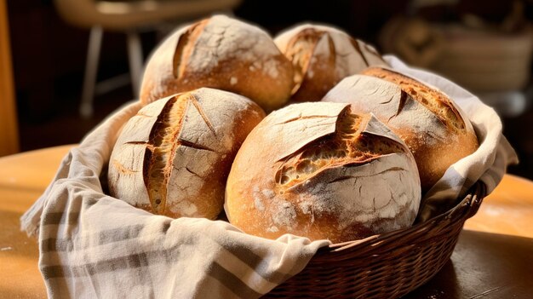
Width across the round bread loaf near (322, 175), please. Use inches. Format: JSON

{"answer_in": 6.5}

